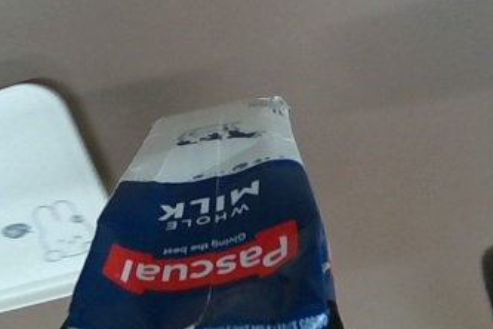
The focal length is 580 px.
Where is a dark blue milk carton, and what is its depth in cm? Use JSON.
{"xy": [200, 314], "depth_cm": 13.8}
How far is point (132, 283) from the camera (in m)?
0.16
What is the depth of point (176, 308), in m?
0.14
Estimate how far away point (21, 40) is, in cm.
48.0
